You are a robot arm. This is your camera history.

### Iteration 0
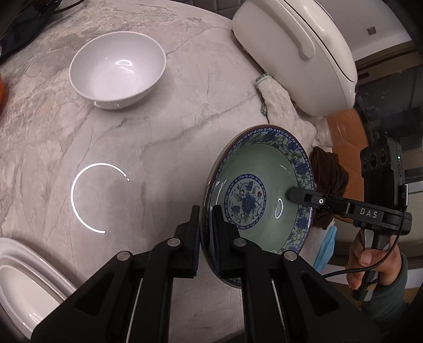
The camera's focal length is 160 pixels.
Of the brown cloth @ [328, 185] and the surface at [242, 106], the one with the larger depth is the brown cloth @ [328, 185].

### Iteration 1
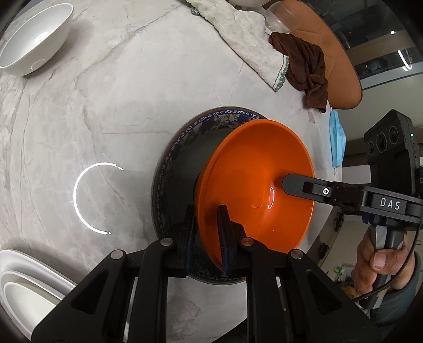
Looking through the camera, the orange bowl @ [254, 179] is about 14.1cm away.
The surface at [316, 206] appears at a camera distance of 26.8cm.
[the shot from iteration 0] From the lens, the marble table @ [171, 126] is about 19.6cm away.
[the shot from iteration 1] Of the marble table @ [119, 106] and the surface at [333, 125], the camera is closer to the marble table @ [119, 106].
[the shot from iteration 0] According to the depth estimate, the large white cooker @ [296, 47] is 18.1cm from the camera.
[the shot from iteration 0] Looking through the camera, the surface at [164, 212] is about 17.9cm away.
